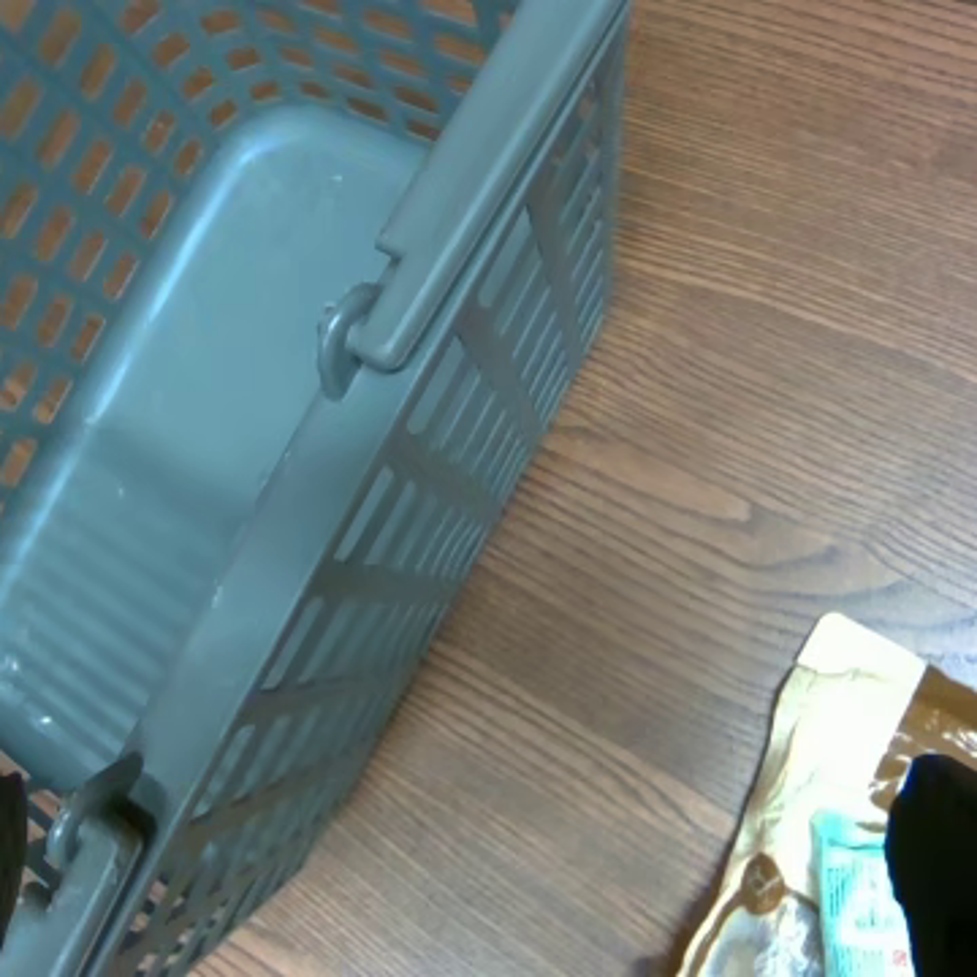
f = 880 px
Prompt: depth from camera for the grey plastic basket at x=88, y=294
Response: 17.3 in.

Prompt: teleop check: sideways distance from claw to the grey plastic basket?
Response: Left by 6.7 in.

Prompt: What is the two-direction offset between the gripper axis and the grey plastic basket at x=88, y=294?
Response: Left by 6.7 in and down by 1.3 in.

